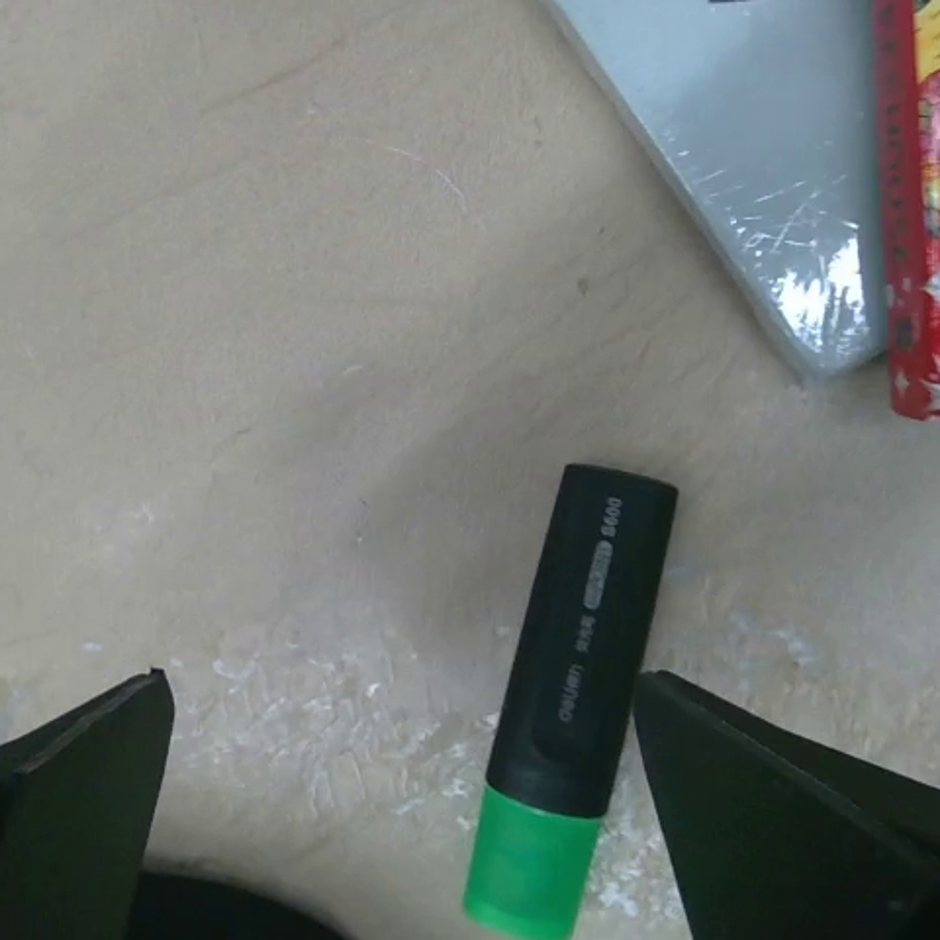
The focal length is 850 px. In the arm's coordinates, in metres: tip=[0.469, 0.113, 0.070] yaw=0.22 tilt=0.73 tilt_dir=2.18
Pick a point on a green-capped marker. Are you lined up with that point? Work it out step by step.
Green-capped marker: at (564, 713)
Spot straight below the gripper: (477, 621)
Gap right in the picture ≈ 0.022 m
Gap up in the picture ≈ -0.015 m
Picture right, in the arm's axes = (cos(yaw), sin(yaw)) = (cos(0.22), sin(0.22)) = (0.976, 0.218)
Picture up, in the arm's axes = (-sin(yaw), cos(yaw)) = (-0.218, 0.976)
Move = gap right × picture right + gap up × picture up = 0.022 × (0.976, 0.218) + (-0.015) × (-0.218, 0.976) = (0.025, -0.010) m
Goal = tip + move = (0.469, 0.113) + (0.025, -0.010) = (0.494, 0.103) m
Length of the move = √(0.025² + (-0.010)²) = 0.027 m
Lined up (within 0.02 m)? 0.027 ≥ 0.02, so no
